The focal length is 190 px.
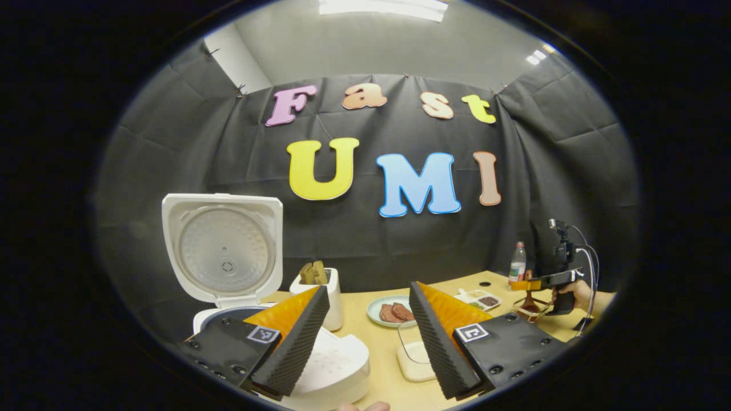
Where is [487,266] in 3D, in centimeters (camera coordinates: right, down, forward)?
(67.7, 35.6, 80.1)

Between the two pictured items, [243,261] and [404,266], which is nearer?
[243,261]

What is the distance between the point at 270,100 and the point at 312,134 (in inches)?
19.11

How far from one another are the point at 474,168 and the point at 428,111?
415mm

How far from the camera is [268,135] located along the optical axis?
794 millimetres

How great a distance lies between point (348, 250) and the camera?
0.762 m

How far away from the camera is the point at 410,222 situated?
0.773 m

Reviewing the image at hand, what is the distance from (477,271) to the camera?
794 mm

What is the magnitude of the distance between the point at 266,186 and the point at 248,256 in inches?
22.10

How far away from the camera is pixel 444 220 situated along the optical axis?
0.776 m

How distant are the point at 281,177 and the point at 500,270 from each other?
4.101 ft

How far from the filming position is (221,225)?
25.4 cm

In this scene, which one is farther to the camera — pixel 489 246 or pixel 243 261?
pixel 489 246

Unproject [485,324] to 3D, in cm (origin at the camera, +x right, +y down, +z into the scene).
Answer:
(6.0, 6.6, 5.9)

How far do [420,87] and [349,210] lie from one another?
93.8cm

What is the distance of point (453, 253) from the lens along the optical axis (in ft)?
2.553

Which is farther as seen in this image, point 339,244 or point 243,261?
point 339,244

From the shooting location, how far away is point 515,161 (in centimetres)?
73.7

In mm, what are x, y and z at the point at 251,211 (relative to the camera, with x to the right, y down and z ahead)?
(-216, 4, 297)

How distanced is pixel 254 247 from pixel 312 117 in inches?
32.01

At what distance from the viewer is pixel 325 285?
47.6cm
